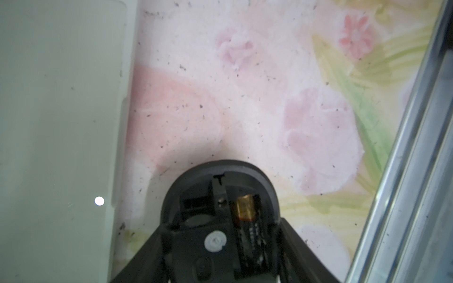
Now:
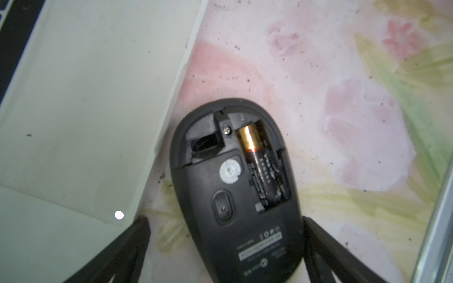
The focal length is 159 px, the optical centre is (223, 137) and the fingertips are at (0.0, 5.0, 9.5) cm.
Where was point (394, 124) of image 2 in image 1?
[347, 128]
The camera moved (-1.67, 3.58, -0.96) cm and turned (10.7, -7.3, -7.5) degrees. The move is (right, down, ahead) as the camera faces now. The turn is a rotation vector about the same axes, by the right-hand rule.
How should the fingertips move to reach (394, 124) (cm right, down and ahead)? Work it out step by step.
Match in image 1: (347, 128)
Lens distortion: small
With the camera's turn undone = (347, 128) rotated by (-10.7, 7.3, 7.5) degrees = (384, 179)
Parallax in y = 179 - 124 = 55 px
Pixels from centre = 179 - 137 = 42 px
Depth = (focal length * move down - pixels from centre * move ahead) / parallax = (159 * 3.58 - 42 * (-0.96)) / 55 = (569.22 - (-40.32)) / 55 = 609.54 / 55 = 11.1 cm
Right of the camera = (x - centre x) * depth / focal length = (394 - 223) * 11.1 / 159 = 11.9 cm
Down from the camera = (y - centre y) * depth / focal length = (124 - 137) * 11.1 / 159 = -0.9 cm
From the fingertips = (right, down, depth) - fingertips = (11.9, -0.9, 11.1) - (0.0, 5.0, 9.5) = (11.9, -5.9, 1.6) cm
Between the fingers? no
